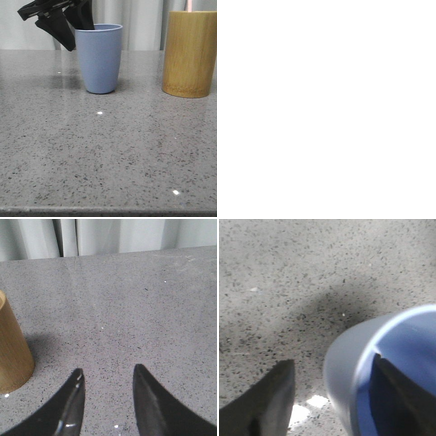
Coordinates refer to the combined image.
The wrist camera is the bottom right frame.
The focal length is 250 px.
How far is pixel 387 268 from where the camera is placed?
217 millimetres

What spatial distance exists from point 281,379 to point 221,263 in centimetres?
12.5

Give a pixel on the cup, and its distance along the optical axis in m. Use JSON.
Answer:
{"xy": [345, 369], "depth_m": 0.117}

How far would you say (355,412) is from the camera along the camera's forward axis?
94 mm

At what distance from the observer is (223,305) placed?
0.598 ft

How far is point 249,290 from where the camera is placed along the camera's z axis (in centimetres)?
18.7

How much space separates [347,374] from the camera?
0.108 meters

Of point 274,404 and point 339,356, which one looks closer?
point 274,404

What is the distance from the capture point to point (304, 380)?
0.631 feet

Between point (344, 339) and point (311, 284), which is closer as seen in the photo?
point (344, 339)

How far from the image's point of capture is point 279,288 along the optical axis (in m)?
0.193

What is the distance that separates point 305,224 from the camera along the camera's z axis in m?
0.202

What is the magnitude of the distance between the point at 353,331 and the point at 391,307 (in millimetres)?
70

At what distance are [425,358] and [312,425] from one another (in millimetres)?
99

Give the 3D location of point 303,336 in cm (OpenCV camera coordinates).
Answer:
(-1.9, 0.7, 19.5)

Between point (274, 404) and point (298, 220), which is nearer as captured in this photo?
point (274, 404)

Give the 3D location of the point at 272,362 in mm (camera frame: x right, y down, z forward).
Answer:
(-41, 27, 188)

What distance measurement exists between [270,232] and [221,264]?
0.148ft
